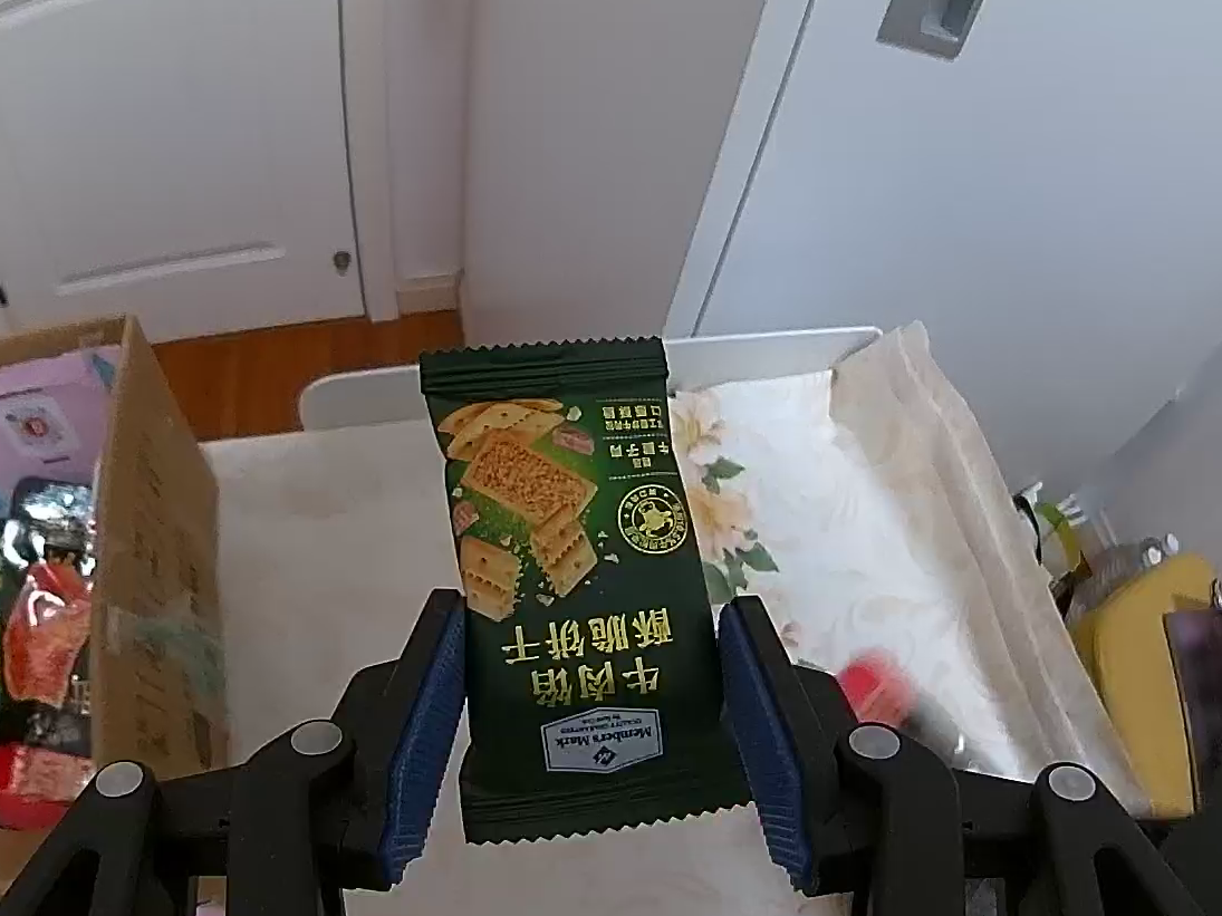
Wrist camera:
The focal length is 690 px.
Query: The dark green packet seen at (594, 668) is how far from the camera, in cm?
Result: Approx. 11.4 cm.
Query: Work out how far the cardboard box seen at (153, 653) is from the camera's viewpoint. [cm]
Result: Approx. 15.3 cm.
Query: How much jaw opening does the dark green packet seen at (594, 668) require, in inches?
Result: Approx. 1.7 in.
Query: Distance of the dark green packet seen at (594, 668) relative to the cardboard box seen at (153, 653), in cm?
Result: Approx. 12.8 cm.
